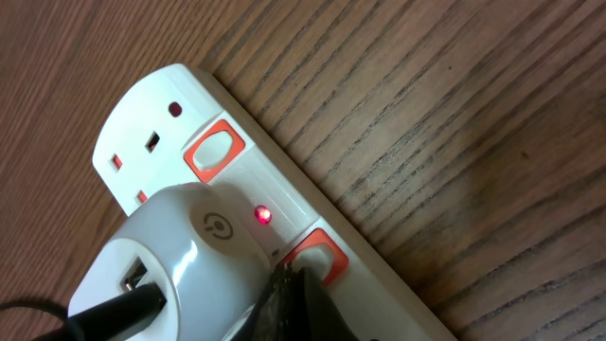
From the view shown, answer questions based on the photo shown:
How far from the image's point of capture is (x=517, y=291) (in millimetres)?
98

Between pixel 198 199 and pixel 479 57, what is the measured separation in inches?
3.89

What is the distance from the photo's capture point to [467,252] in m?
0.103

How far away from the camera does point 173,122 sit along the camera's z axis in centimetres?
11.7

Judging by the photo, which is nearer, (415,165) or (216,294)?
(216,294)

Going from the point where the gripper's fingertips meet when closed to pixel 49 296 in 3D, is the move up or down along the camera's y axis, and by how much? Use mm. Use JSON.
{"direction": "down", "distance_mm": 49}

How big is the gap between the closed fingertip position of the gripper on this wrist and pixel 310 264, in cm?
0.7

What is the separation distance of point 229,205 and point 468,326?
92mm

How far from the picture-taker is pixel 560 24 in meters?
0.090

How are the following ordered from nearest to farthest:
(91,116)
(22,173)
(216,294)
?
1. (216,294)
2. (91,116)
3. (22,173)

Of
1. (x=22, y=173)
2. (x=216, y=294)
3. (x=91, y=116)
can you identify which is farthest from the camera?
(x=22, y=173)

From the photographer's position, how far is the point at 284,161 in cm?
11.7

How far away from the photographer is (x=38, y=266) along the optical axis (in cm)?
20.6

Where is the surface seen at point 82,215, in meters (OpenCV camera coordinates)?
(-0.131, 0.028, 0.184)

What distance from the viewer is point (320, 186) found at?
12.3 cm

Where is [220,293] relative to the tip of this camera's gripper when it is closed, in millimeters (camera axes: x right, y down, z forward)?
(-19, -5, -21)

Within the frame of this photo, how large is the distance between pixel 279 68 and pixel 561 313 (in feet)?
0.420

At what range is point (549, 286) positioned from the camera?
0.310ft

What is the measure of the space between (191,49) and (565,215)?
15.9 cm

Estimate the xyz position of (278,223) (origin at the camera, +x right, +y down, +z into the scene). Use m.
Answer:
(-0.007, 0.018, 0.103)

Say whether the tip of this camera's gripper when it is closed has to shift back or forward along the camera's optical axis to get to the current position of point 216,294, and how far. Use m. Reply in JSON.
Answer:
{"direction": "back", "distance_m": 0.021}

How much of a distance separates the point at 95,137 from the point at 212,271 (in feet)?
0.484

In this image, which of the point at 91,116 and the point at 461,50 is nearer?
the point at 461,50

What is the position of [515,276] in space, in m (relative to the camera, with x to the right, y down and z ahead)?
(0.069, 0.034, 0.098)

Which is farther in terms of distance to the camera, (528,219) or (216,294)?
(528,219)

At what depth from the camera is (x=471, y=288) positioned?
0.103 meters

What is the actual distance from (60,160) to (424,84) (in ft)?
0.697
